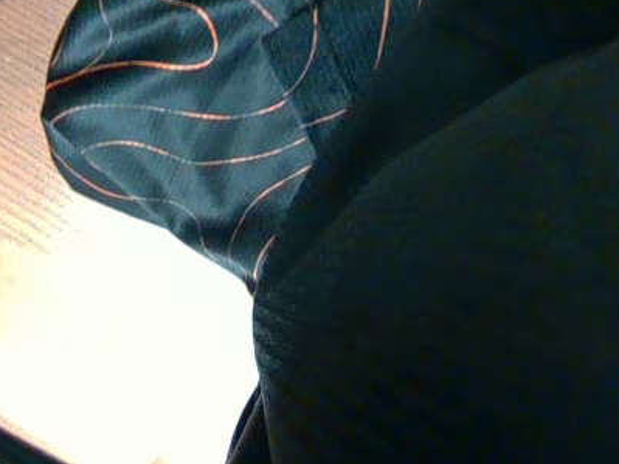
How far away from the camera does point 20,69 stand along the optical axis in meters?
0.22

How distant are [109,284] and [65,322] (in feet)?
0.17

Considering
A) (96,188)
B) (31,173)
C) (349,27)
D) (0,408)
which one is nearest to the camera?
(349,27)

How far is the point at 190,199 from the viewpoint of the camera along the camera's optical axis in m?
0.21

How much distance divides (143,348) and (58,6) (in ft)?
0.59

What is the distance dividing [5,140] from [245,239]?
0.436 ft

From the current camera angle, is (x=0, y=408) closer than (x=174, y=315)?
No

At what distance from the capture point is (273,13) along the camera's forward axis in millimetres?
178

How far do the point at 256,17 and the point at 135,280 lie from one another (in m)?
0.15

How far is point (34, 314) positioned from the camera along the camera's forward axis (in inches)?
11.93

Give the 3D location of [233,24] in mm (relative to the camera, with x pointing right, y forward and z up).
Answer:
(-28, 183, 76)

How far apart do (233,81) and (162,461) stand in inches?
10.84

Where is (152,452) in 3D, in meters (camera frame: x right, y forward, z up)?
(-0.107, 0.344, -0.151)

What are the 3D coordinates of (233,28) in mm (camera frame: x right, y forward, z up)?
(-28, 184, 74)

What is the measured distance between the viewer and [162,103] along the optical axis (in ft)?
0.65

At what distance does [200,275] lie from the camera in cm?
24.9

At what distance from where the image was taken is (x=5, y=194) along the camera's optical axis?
260 mm

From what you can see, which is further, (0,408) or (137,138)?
(0,408)

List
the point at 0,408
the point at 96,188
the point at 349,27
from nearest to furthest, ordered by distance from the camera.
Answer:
1. the point at 349,27
2. the point at 96,188
3. the point at 0,408

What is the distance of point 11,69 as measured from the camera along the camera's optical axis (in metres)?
0.22

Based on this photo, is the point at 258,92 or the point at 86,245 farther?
the point at 86,245

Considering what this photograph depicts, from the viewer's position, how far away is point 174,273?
25.4 centimetres

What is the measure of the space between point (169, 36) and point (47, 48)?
0.200 feet
